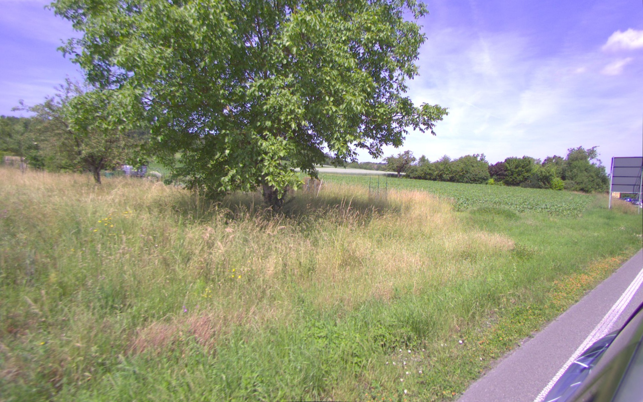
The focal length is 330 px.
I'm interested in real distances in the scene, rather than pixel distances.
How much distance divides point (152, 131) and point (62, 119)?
6.65 feet

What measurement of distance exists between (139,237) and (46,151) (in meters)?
14.2

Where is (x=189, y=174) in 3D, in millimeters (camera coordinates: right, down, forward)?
(-4837, -834, 12565)

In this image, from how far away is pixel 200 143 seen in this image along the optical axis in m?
12.0

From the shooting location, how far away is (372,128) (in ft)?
37.3

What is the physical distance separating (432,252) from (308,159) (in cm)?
541

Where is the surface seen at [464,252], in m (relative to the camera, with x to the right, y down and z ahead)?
(3.60, 1.29, 8.12)

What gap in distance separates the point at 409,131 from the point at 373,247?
504cm

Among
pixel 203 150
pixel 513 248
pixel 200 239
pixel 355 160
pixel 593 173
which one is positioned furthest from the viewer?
pixel 593 173

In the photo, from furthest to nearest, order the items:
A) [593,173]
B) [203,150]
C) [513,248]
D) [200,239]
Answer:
[593,173], [203,150], [513,248], [200,239]

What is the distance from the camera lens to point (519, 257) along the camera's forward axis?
799 centimetres

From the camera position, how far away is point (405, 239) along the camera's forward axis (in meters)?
9.07

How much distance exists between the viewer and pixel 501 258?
25.7 ft

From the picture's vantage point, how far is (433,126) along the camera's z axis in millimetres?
10073

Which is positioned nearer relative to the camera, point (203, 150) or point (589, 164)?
point (203, 150)

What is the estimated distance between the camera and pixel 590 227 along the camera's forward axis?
1472 cm

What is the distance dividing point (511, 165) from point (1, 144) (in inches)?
3489

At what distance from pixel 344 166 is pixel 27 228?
10.3 m

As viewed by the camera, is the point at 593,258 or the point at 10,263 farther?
the point at 593,258

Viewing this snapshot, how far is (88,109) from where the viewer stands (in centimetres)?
809

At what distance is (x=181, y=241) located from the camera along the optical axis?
19.2ft

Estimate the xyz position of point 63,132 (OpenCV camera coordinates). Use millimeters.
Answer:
(-11164, -2754, 14613)

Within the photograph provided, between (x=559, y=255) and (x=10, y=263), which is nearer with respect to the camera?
(x=10, y=263)
